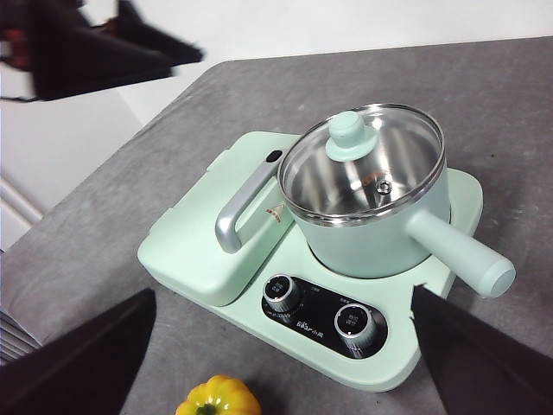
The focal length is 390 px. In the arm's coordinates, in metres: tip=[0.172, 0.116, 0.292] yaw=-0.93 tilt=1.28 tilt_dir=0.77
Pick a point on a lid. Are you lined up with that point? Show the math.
Lid: pixel (367, 162)
Spot straight below the gripper: below the picture
Error right in the picture ≈ 0.034 m
Error up in the picture ≈ 0.234 m
Picture right, in the arm's axes = (cos(yaw), sin(yaw)) = (cos(-0.93), sin(-0.93)) = (0.598, -0.802)
Picture up, in the arm's axes = (-sin(yaw), cos(yaw)) = (0.802, 0.598)
Move = error right × picture right + error up × picture up = 0.034 × (0.598, -0.802) + 0.234 × (0.802, 0.598) = (0.208, 0.113) m
New position = tip + move = (0.172, 0.116) + (0.208, 0.113) = (0.380, 0.229) m
Distance to move = √(0.208² + 0.113²) = 0.237 m
Lined up (within 0.02 m)? 0.237 ≥ 0.02, so no
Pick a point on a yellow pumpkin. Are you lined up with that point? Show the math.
Yellow pumpkin: pixel (225, 395)
Spot straight below the gripper: below the picture
Error right in the picture ≈ -0.147 m
Error up in the picture ≈ 0.087 m
Picture right, in the arm's axes = (cos(yaw), sin(yaw)) = (cos(-0.93), sin(-0.93)) = (0.598, -0.802)
Picture up, in the arm's axes = (-sin(yaw), cos(yaw)) = (0.802, 0.598)
Move = error right × picture right + error up × picture up = -0.147 × (0.598, -0.802) + 0.087 × (0.802, 0.598) = (-0.018, 0.170) m
New position = tip + move = (0.172, 0.116) + (-0.018, 0.170) = (0.154, 0.286) m
Distance to move = √((-0.018)² + 0.170²) = 0.171 m
Lined up (within 0.02 m)? 0.171 ≥ 0.02, so no
